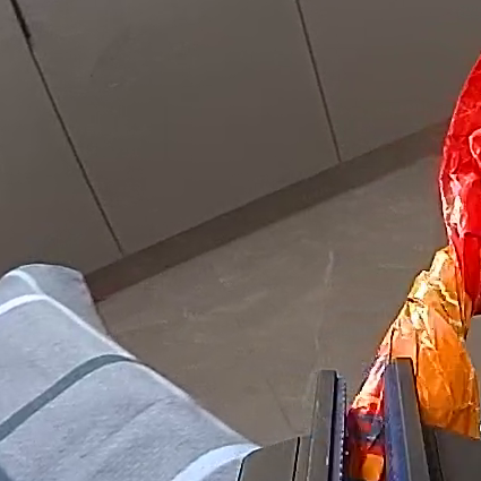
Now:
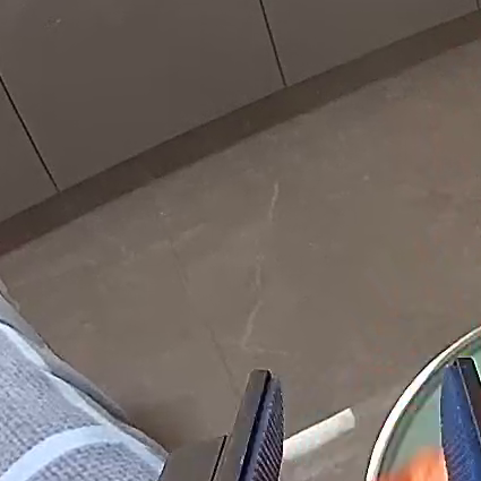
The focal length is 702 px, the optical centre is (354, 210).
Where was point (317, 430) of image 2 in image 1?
hidden
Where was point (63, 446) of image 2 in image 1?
[224, 458]
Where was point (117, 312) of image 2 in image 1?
[182, 371]
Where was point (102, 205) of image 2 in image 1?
[165, 270]
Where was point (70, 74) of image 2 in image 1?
[140, 145]
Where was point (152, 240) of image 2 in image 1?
[215, 304]
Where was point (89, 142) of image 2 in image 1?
[156, 210]
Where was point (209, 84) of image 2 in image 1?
[270, 158]
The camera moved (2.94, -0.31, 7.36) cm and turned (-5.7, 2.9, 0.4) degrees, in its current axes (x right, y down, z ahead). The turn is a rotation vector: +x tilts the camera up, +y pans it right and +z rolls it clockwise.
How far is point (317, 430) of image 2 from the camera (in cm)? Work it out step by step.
In image 1: hidden, so can't triangulate
Depth ≈ 77.1 cm
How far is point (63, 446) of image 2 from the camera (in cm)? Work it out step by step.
In image 1: (224, 458)
Lens distortion: too large to triangulate
Depth ≈ 21.5 cm
